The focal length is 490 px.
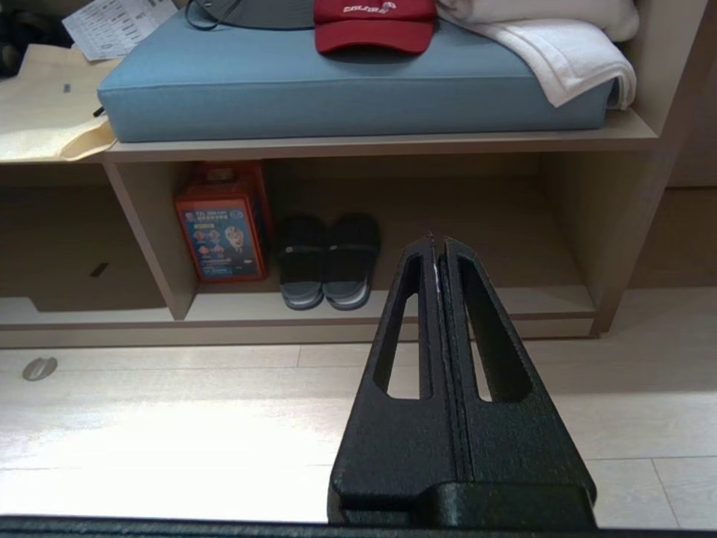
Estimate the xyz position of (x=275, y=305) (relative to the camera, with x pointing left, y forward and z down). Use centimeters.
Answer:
(15.7, 96.0, 6.9)

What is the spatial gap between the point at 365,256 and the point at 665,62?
23.99 inches

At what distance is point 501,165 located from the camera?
124.1 centimetres

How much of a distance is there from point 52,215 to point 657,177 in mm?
1313

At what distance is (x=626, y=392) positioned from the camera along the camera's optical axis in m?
0.838

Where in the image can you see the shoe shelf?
(554, 300)

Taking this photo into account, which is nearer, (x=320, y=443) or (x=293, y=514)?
(x=293, y=514)

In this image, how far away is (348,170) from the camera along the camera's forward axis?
1.279m

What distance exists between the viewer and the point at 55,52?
99.1 centimetres

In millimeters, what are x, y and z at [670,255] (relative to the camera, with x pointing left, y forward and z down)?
(-732, 1085, -32)

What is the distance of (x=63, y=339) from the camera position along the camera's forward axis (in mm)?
998

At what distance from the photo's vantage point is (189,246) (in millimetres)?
963

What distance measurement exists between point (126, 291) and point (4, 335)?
238mm

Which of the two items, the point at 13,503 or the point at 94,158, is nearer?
the point at 94,158

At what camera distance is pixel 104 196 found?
1286 millimetres

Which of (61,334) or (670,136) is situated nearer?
(670,136)

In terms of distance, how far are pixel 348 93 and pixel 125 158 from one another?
1.102 ft

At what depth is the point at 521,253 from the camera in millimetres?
1026
